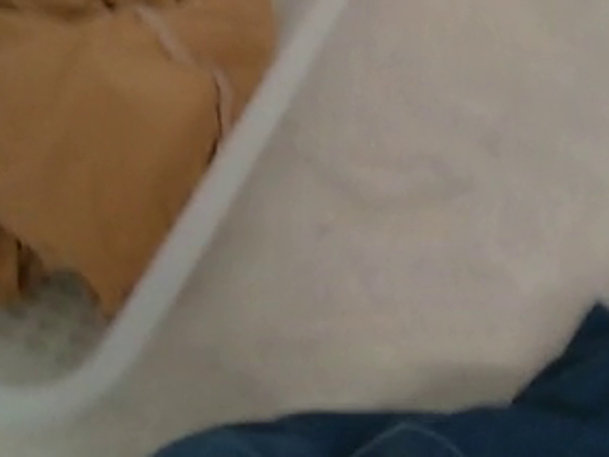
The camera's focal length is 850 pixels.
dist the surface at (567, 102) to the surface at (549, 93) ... 1.1 cm
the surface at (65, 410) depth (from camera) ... 27.9 cm
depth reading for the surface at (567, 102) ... 47.4 cm
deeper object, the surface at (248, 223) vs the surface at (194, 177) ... the surface at (248, 223)
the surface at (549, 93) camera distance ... 47.7 cm
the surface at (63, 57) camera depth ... 36.6 cm
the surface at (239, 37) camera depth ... 41.2 cm
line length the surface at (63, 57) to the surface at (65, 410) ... 15.8 cm
